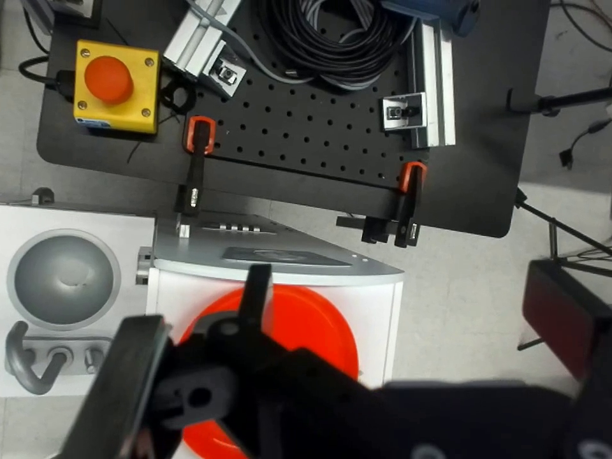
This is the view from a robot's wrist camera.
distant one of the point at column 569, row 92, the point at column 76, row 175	point at column 569, row 92
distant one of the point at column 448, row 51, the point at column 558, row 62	point at column 558, row 62
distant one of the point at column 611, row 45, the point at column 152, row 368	point at column 611, row 45
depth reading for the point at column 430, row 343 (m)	1.5
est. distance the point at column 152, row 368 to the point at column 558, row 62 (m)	1.7
